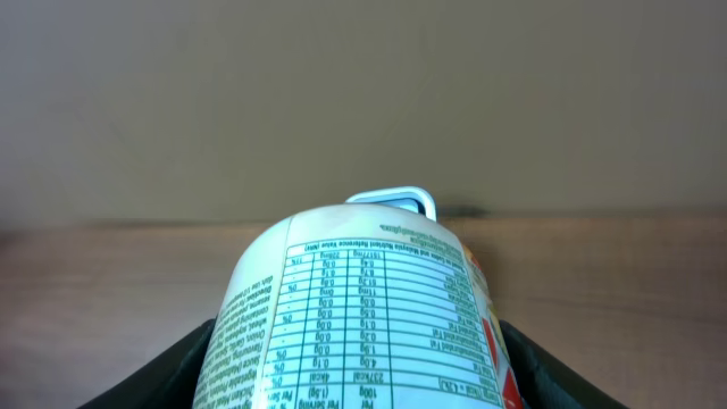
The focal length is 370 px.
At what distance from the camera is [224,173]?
442mm

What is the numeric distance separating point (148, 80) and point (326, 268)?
380mm

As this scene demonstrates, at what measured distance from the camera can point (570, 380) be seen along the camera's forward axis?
6.4cm

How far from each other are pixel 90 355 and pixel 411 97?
45.1cm

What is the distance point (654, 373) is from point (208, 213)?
0.503m

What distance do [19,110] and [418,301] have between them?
1.876 feet

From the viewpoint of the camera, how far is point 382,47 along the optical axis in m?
0.290

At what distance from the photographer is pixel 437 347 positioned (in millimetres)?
62

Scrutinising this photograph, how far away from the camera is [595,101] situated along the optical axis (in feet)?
0.933

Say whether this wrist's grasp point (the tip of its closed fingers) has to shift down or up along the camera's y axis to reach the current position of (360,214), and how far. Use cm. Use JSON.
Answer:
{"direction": "up", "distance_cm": 3.2}

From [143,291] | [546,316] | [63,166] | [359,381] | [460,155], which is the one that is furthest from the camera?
[63,166]

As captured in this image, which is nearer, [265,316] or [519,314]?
[265,316]

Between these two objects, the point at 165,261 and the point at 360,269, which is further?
the point at 165,261

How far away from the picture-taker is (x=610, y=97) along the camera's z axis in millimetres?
280

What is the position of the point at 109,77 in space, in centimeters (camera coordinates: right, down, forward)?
(-25.4, -12.8, 37.0)

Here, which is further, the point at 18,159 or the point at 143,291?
the point at 18,159

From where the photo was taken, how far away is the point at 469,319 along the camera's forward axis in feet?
0.234

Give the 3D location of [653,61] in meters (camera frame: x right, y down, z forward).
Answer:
(0.206, -0.099, 0.256)

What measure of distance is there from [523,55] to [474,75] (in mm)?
37

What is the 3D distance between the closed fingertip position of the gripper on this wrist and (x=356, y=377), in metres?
0.041

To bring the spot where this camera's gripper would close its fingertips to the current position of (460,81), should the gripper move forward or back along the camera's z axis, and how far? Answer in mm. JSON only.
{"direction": "forward", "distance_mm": 201}

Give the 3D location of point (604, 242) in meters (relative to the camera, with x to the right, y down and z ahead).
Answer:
(0.226, 0.036, 0.337)

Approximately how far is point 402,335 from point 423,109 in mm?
285

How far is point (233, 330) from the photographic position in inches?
2.76

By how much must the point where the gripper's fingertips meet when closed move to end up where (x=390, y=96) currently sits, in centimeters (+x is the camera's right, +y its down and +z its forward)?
(2.6, -12.8, 22.5)

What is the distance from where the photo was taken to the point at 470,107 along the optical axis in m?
0.311

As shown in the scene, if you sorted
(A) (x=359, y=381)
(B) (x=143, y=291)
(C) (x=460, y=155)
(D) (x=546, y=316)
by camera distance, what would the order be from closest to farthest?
(A) (x=359, y=381), (D) (x=546, y=316), (C) (x=460, y=155), (B) (x=143, y=291)
